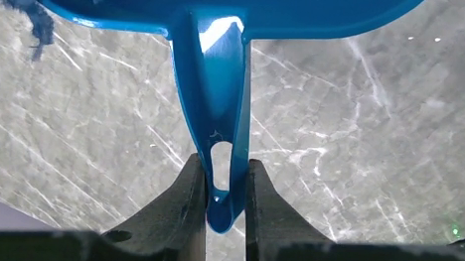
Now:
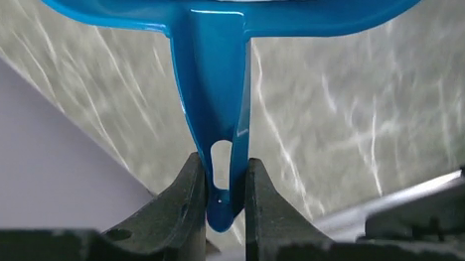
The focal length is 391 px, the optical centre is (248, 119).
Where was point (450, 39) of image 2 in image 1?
[373, 175]
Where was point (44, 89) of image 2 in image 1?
[51, 224]
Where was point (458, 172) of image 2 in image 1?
hidden
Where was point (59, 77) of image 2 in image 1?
[60, 216]
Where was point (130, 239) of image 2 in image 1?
on the gripper
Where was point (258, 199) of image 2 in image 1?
on the gripper
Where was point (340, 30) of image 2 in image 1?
on the gripper
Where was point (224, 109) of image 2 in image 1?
moved
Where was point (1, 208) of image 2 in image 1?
out of view
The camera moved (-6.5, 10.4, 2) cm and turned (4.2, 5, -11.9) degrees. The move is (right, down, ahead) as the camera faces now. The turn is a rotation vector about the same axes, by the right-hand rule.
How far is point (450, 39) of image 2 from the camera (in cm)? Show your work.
In image 1: (373, 175)
Lens distortion: small
Without the rotation = (373, 175) rotated by (-4.2, -5, 11.9) degrees = (321, 224)
Shift in y = 224 − 39 = 185 px
Pixels from centre = 224 − 119 = 105 px
Depth = (focal length × move down − pixels from centre × move ahead) / shift = (391 × 10.4 − 105 × 2) / 185 = (4066.4 − 210) / 185 = 3856.4 / 185 = 20.8 cm
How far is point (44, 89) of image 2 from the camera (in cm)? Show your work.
In image 1: (51, 224)
Lens distortion: small
Without the rotation = (51, 224) rotated by (-4.2, -5, 11.9) degrees = (-20, 211)
Shift in y = 211 − 89 = 122 px
Pixels from centre = 211 − 119 = 92 px
Depth = (focal length × move down − pixels from centre × move ahead) / shift = (391 × 10.4 − 92 × 2) / 122 = (4066.4 − 184) / 122 = 3882.4 / 122 = 31.8 cm
